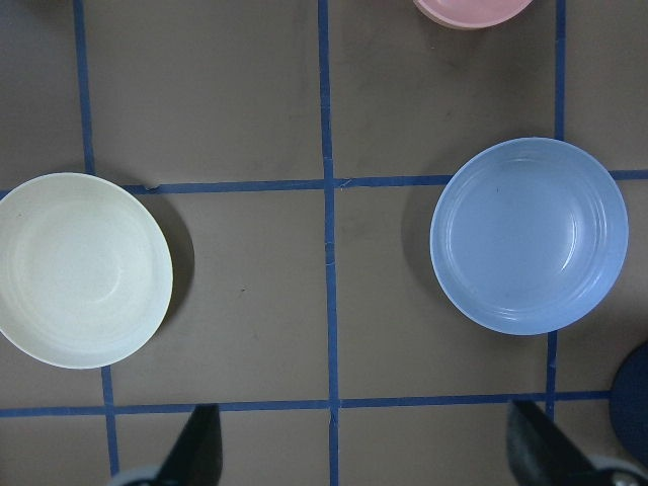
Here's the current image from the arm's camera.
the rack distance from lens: No rack visible.
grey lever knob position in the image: Not in this picture.
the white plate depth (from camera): 49.5 centimetres.
